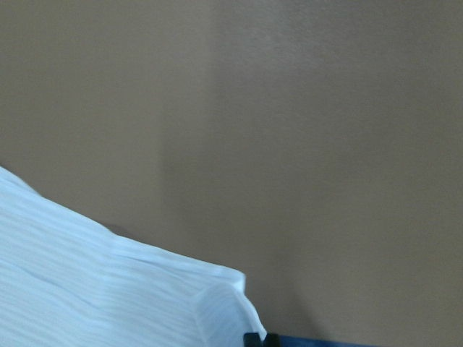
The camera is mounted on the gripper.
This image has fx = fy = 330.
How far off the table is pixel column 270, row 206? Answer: 0.000 metres
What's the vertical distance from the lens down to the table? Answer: 0.197 metres
